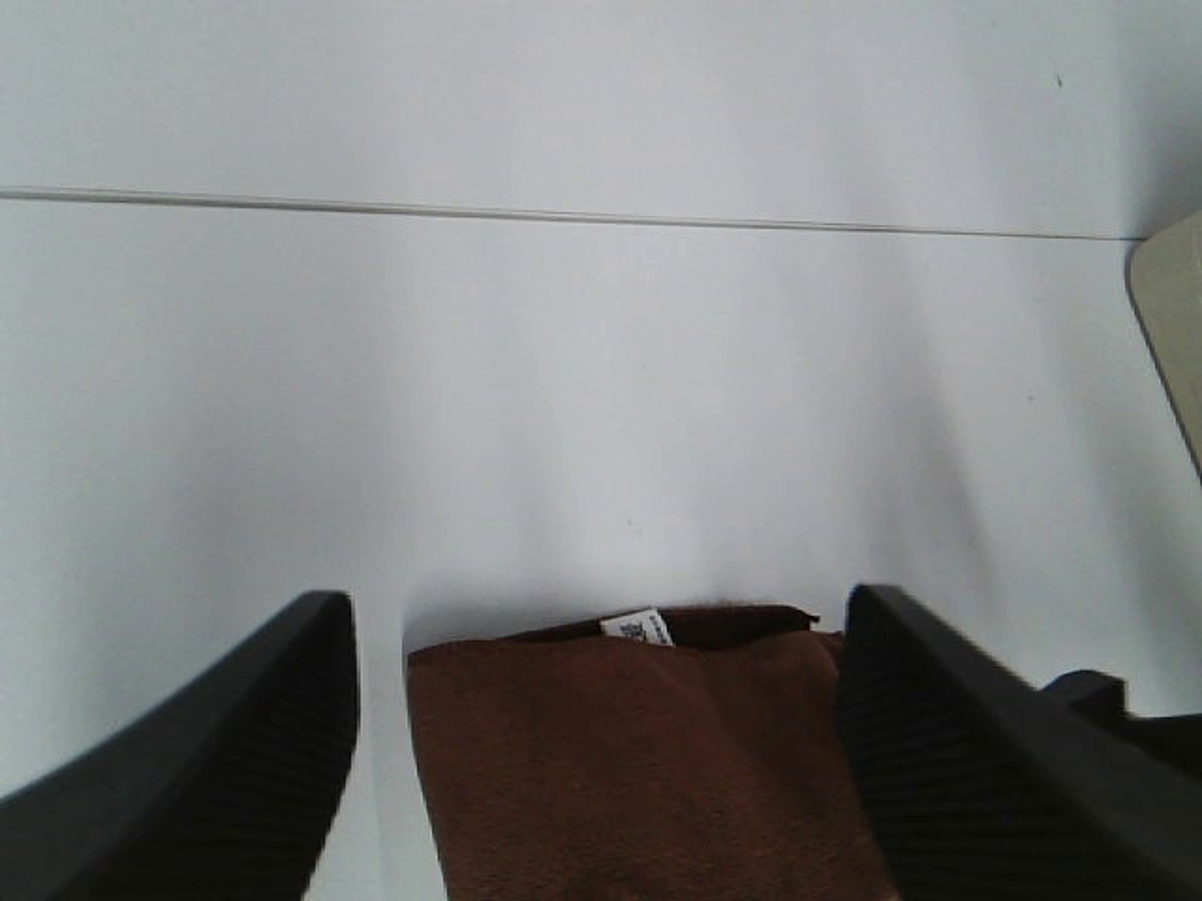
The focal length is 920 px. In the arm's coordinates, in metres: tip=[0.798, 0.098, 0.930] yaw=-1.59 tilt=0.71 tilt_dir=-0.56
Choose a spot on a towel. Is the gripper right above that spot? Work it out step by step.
Towel: pixel (639, 768)
Where the gripper would land: (326, 634)
Error right in the image ≈ 0.097 m
Error up in the image ≈ -0.041 m
Image right, in the arm's axes = (cos(yaw), sin(yaw)) = (cos(-1.59), sin(-1.59)) = (-0.019, -1.000)
Image up, in the arm's axes = (-sin(yaw), cos(yaw)) = (1.000, -0.019)
Move = error right × image right + error up × image up = 0.097 × (-0.019, -1.000) + (-0.041) × (1.000, -0.019) = (-0.043, -0.096) m
Target = tip + move = (0.798, 0.098) + (-0.043, -0.096) = (0.755, 0.002) m
Distance to move = √((-0.043)² + (-0.096)²) = 0.105 m
Lined up (within 0.02 m)? 0.105 ≥ 0.02, so no
